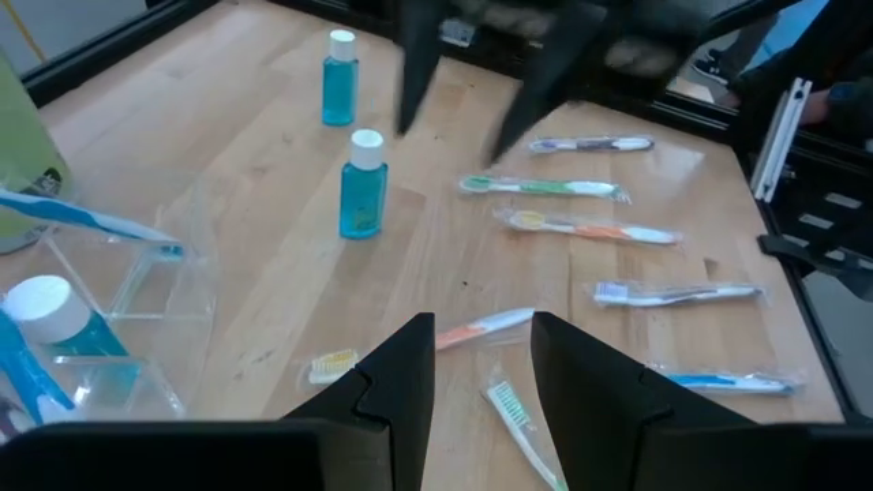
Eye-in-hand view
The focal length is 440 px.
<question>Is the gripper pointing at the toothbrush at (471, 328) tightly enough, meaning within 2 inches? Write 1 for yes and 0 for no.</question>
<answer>0</answer>
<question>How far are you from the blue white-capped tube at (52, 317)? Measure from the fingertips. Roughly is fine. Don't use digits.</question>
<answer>seven inches</answer>
